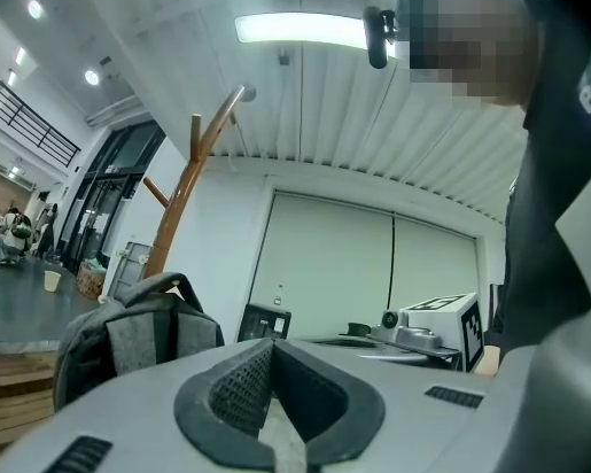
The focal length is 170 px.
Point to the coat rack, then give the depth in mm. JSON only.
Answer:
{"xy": [179, 206], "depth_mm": 294}

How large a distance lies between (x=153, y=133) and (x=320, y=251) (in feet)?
14.96

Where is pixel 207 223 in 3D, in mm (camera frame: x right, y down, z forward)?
(-1157, -194, 2106)

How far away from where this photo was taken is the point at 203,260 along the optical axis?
76.47 inches

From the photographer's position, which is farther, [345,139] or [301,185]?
[301,185]

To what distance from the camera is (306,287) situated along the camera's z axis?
2.01 m

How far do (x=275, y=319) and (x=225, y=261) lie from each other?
1.05 m

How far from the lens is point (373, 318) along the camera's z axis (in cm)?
190.6

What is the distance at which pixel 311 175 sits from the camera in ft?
7.32

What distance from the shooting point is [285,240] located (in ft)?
7.22

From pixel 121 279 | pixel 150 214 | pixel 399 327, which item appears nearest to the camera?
pixel 399 327

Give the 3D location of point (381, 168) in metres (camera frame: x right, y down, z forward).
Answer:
(1.099, -0.876, 2.092)

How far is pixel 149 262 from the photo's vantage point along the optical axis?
247 mm

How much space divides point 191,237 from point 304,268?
153.6 cm

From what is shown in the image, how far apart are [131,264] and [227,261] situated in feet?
4.84

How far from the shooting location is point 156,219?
2.09 m

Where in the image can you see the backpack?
[127, 338]

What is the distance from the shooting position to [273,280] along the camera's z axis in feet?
6.63

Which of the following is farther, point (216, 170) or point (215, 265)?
point (216, 170)
